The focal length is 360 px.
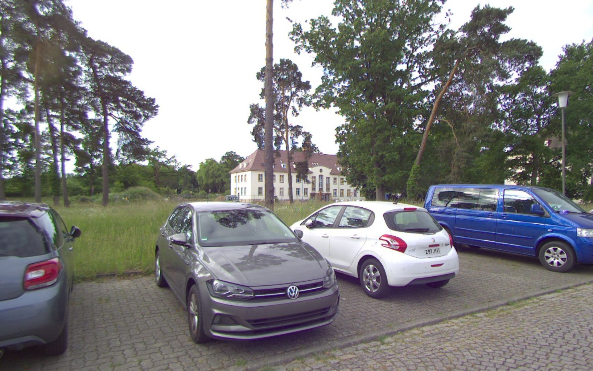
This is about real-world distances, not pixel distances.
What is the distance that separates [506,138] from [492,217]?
44.8 metres

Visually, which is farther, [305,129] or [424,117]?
[305,129]

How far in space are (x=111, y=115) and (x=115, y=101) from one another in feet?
10.7

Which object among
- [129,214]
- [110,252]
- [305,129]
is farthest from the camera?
[305,129]

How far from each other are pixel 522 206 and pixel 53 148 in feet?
162

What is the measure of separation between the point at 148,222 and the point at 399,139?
32.1 metres

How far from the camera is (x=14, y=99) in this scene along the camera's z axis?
3510cm

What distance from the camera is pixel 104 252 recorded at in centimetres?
736

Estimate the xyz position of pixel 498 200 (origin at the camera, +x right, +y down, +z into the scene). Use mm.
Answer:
(5248, 378, 9221)

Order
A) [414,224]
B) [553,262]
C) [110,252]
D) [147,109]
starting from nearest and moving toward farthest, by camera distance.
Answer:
1. [414,224]
2. [110,252]
3. [553,262]
4. [147,109]

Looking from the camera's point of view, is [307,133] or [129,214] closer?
[129,214]

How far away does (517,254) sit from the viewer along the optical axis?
9.73 metres

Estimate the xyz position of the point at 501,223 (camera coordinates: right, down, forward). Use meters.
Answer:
(5.25, 0.92, 9.10)

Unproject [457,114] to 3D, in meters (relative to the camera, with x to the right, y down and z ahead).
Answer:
(17.13, -7.24, 37.88)

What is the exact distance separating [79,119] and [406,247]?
48.7 m

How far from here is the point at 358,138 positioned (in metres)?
44.1

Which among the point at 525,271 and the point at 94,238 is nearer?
the point at 525,271

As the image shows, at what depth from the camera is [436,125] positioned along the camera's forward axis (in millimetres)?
40670

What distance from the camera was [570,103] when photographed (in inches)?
1595

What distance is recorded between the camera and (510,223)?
29.2ft

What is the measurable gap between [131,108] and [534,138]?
46.7 m

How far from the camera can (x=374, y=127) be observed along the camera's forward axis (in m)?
40.1

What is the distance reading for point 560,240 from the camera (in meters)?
8.05
